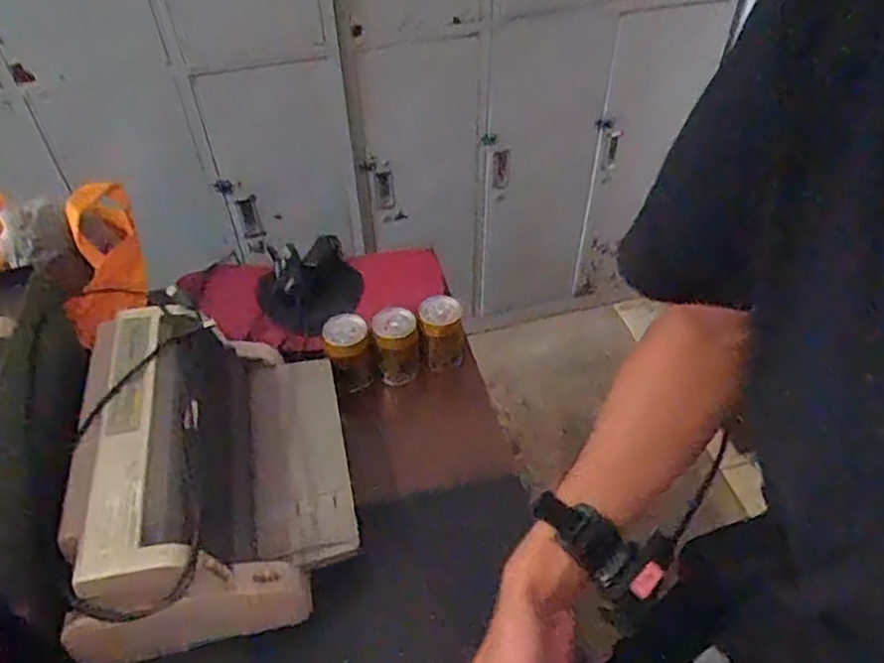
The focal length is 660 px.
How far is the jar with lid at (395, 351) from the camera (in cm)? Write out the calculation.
Edge pixels: (389, 307), (404, 385)
Real size: about 10.9 cm
Size in pixels = sqrt((404 - 389)^2 + (385 - 307)^2) = 79 px
Depth = focal length * real size / size in pixels = 660 * 10.9 / 79 = 91.1 cm
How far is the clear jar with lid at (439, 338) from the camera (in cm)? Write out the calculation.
Edge pixels: (436, 295), (450, 368)
Real size: about 10.5 cm
Size in pixels = sqrt((450 - 436)^2 + (368 - 295)^2) = 74 px
Depth = focal length * real size / size in pixels = 660 * 10.5 / 74 = 93.6 cm
